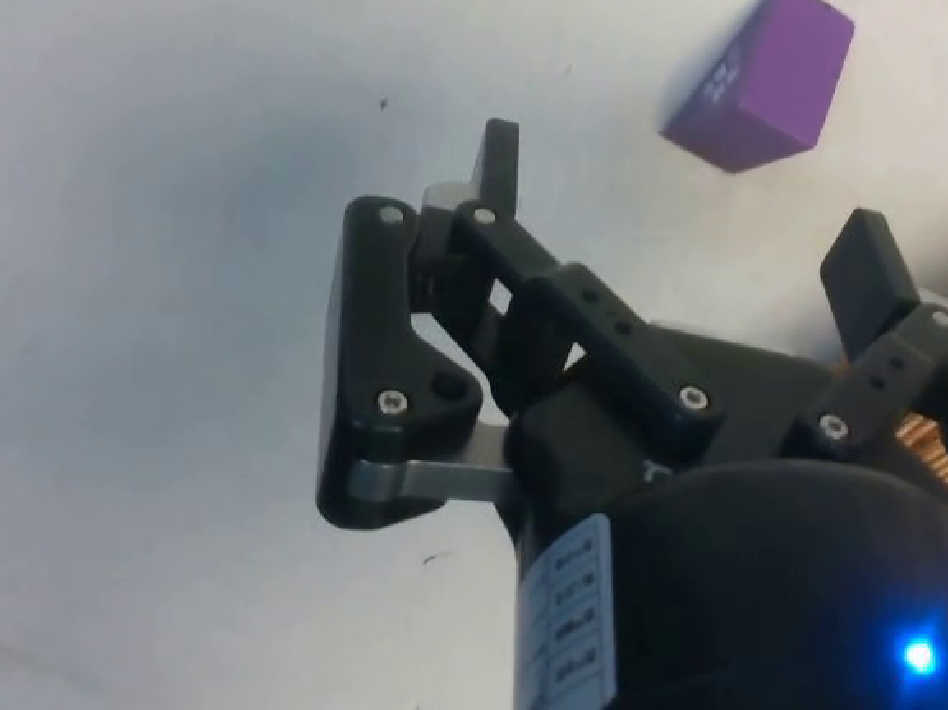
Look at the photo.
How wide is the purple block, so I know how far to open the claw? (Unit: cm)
about 3.6 centimetres
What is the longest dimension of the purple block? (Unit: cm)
about 5.7 centimetres
